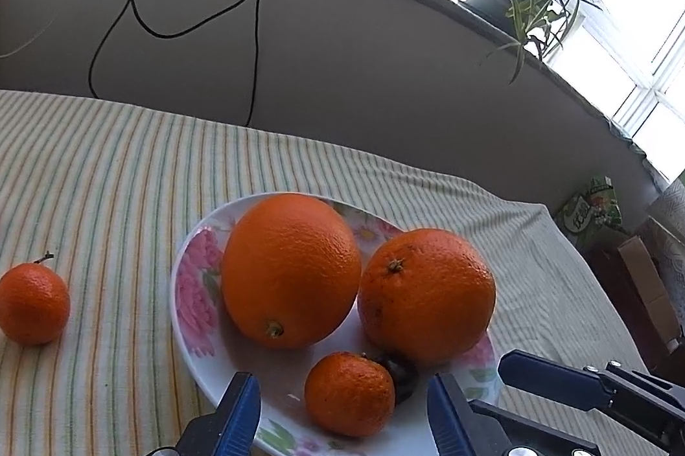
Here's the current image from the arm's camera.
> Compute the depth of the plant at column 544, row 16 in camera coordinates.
15.7 inches.
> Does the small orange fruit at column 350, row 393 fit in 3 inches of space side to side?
Yes.
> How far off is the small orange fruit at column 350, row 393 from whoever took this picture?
6.0 inches.
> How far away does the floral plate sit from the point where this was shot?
6.2 inches.
